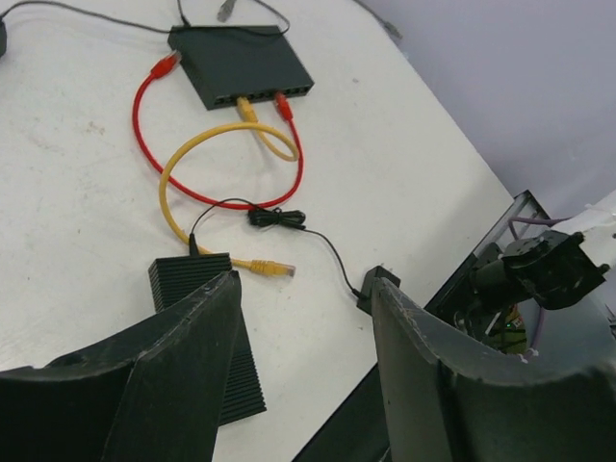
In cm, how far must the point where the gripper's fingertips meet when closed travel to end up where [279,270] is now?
26.2

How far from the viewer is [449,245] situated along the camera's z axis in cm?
59.1

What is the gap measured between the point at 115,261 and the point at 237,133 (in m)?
0.20

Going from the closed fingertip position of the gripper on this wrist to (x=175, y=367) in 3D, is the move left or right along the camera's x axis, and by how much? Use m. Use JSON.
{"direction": "left", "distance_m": 0.026}

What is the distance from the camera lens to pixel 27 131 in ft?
1.19

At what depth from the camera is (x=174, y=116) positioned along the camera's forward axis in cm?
44.7

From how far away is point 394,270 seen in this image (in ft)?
1.68

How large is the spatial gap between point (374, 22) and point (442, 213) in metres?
0.39

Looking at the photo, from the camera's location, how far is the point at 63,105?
15.33 inches

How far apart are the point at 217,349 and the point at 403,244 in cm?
45.0

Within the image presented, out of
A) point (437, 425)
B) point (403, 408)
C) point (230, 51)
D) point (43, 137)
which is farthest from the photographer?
point (230, 51)

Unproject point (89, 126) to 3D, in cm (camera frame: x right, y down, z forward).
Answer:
(-20.4, -9.8, 39.4)

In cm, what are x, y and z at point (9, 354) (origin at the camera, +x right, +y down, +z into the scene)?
(-20.7, 8.6, 28.9)

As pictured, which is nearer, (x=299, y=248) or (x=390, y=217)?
(x=299, y=248)

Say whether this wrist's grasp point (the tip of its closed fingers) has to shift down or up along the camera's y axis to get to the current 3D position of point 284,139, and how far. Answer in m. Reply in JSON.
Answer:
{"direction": "up", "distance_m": 0.119}

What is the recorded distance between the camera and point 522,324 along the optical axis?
597 mm

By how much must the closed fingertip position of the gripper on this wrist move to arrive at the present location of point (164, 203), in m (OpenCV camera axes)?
(-0.121, -0.042, 0.208)

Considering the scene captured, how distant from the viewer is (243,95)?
490 mm

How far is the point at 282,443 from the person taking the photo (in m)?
0.35

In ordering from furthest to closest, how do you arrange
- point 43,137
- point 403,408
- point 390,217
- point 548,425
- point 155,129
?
point 390,217
point 155,129
point 43,137
point 403,408
point 548,425

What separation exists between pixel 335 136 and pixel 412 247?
0.18m

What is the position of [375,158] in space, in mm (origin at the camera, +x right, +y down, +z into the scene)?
(97, -103, 591)

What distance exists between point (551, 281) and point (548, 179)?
352 mm

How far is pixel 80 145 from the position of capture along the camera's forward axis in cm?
38.1

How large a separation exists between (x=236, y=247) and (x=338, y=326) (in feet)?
0.44

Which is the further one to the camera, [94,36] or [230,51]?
[230,51]

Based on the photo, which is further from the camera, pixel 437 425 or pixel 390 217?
pixel 390 217
